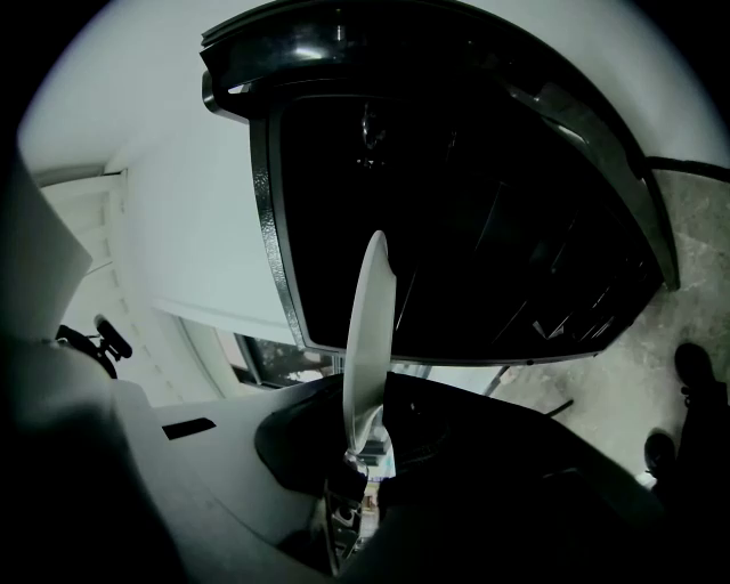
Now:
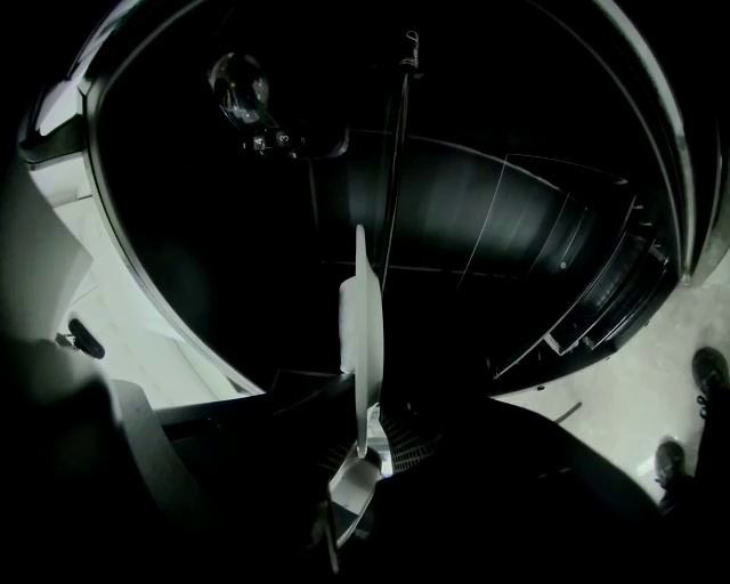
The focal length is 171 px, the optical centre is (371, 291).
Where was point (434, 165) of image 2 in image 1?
[447, 184]
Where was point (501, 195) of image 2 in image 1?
[497, 208]
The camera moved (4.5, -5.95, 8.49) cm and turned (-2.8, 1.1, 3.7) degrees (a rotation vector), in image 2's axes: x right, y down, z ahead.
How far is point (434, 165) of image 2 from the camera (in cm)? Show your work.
Same point in image 1: (447, 184)
Lens distortion: too large to triangulate
Estimated depth ≈ 24.5 cm
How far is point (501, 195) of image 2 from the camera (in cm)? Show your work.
Same point in image 1: (497, 208)
Lens distortion: too large to triangulate
Estimated depth ≈ 26.3 cm
